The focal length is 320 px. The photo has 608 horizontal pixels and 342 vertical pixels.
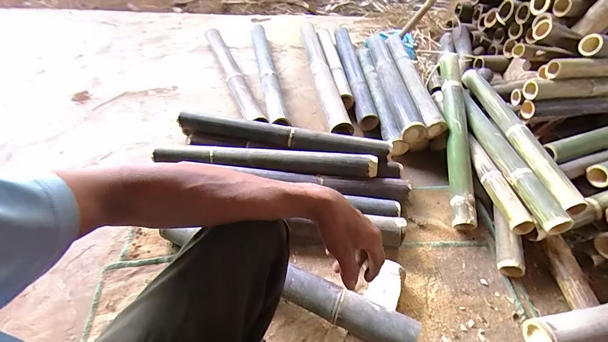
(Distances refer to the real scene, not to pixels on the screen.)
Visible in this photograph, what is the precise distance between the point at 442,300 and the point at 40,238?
0.76 m

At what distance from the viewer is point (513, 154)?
34.36 inches

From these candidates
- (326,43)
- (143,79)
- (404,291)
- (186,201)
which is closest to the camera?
(186,201)

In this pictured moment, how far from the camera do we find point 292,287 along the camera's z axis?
0.65 metres

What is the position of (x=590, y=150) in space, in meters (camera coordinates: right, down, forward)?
(0.833, -0.059, 0.919)

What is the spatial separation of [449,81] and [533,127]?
0.34 m

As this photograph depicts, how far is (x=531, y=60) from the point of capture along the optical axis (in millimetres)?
1091

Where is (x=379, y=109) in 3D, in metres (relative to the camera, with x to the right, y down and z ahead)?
(0.274, -0.221, 1.144)

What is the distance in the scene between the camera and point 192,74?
126.6cm

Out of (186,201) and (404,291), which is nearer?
(186,201)

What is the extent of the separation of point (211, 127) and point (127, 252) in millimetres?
412

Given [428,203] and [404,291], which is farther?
[428,203]

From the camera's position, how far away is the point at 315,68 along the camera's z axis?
4.023 ft

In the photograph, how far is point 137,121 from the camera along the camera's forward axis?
109.1cm

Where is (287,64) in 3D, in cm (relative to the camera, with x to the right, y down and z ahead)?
(-7.3, -46.0, 137.0)

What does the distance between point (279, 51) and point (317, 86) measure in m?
0.34

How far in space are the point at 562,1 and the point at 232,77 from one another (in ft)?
3.94

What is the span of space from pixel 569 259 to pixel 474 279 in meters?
0.23

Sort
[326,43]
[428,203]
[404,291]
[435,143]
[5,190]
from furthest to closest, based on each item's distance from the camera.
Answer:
[326,43] > [435,143] > [428,203] > [404,291] > [5,190]

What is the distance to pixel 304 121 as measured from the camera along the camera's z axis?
4.022 ft

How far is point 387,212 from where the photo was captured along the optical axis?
2.710 feet

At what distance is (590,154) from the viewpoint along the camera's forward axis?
91.1cm

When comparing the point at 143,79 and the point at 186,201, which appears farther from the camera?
the point at 143,79
